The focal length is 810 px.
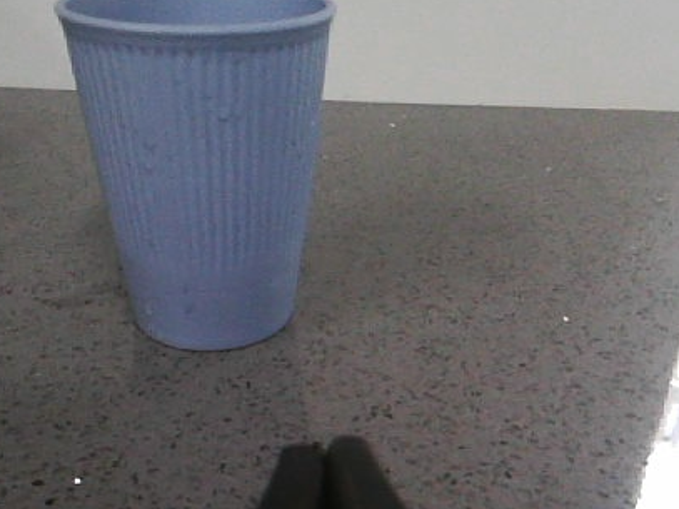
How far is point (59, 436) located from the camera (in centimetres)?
23.1

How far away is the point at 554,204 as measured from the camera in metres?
0.403

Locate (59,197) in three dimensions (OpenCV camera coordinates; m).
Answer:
(-0.134, -0.027, 0.393)

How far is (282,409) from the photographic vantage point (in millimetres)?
245

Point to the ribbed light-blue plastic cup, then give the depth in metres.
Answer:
(204,166), 0.234 metres

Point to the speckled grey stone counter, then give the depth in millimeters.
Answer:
[509, 381], 262 millimeters

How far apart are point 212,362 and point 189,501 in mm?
65

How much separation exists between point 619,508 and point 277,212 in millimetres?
128

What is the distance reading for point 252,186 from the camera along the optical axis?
24.1cm

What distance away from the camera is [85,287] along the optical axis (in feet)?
1.019

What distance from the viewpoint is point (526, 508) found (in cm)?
21.0

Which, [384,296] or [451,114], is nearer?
[384,296]

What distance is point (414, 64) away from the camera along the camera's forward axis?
544 millimetres

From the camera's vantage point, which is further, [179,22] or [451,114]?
[451,114]

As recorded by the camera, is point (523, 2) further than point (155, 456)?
Yes

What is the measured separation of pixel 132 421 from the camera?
237 millimetres

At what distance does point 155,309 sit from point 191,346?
1.7 cm

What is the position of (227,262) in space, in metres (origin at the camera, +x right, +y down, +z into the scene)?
(-0.035, 0.003, 0.254)

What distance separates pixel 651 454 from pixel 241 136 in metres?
0.147
